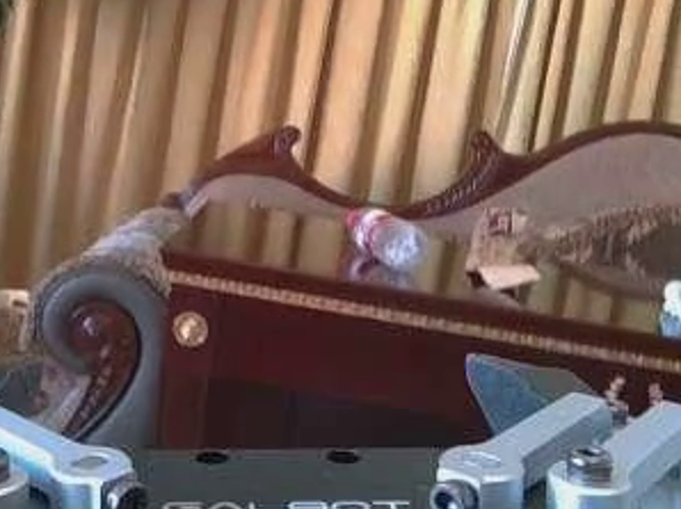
pixel x=69, y=352 or pixel x=62, y=10 in front - Pixel x=69, y=352.
pixel x=597, y=83 distance from viewpoint - 327 centimetres.
pixel x=126, y=110 distance from lens - 320 centimetres.
pixel x=99, y=386 camera range - 187 centimetres.
pixel x=83, y=92 to pixel x=69, y=352 dist - 158 centimetres.
pixel x=391, y=128 depth value - 322 centimetres.
pixel x=83, y=92 range from camera - 316 centimetres.
